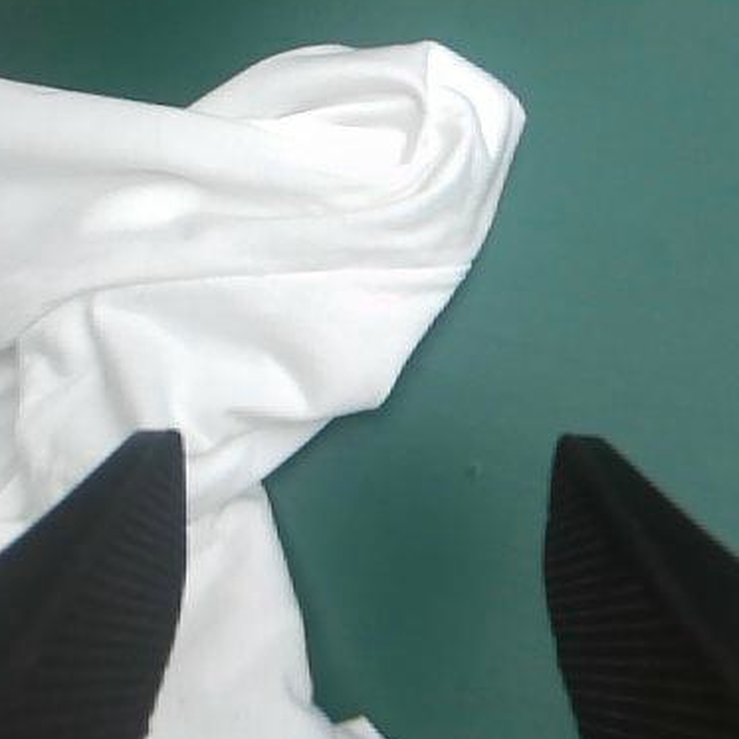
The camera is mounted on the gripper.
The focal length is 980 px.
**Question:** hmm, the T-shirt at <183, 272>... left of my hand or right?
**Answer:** To bring the tool in line with the T-shirt at <183, 272>, nudge it left.

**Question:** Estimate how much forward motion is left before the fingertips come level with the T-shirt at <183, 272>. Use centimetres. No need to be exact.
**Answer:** The gripper's remaining advance to be level with the T-shirt at <183, 272> is 19 centimetres.

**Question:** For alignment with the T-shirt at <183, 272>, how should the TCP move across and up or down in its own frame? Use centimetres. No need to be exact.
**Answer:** In the gripper's frame, pointing the fingers straight at the T-shirt at <183, 272> calls for a shift of 6 centimetres left and 5 centimetres down.

